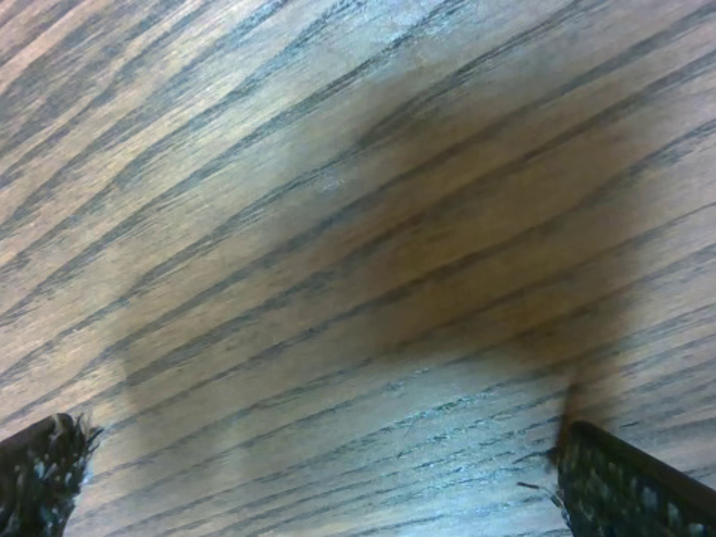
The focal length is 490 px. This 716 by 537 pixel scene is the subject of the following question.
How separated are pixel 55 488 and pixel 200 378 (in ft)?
0.115

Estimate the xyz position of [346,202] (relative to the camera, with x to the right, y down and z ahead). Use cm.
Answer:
(-0.2, -1.3, 9.4)

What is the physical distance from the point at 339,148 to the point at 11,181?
74 millimetres

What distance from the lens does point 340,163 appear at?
0.092 m

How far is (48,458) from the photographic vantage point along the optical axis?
0.079 meters

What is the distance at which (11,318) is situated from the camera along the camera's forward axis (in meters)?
0.111

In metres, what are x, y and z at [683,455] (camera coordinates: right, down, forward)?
(0.064, 0.037, 0.099)

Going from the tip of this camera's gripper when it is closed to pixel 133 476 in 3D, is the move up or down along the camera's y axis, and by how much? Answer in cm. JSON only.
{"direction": "down", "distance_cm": 1.9}

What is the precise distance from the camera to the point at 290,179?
9.4 centimetres

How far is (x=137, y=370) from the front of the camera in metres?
0.111

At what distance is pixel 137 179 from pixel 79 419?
64 millimetres

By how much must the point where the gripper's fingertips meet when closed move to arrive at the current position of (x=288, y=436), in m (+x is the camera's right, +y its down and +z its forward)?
(-0.010, 0.004, 0.015)

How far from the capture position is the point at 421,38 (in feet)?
0.277

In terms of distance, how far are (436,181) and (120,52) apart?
0.217 feet

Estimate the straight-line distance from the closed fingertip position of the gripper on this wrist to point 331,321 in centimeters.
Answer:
2.4

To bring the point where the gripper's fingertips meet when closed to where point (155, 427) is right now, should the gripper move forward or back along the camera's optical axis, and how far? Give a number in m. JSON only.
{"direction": "forward", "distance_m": 0.020}

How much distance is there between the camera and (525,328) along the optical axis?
0.316 ft

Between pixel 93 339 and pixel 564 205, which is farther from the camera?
pixel 93 339

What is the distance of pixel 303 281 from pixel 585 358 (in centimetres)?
5.7

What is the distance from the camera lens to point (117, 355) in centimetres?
11.0

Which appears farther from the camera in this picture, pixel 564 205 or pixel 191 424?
pixel 191 424

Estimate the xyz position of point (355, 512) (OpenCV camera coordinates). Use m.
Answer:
(-0.001, 0.057, 0.113)

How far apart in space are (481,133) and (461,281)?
0.091ft

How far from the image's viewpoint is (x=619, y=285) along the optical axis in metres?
0.092
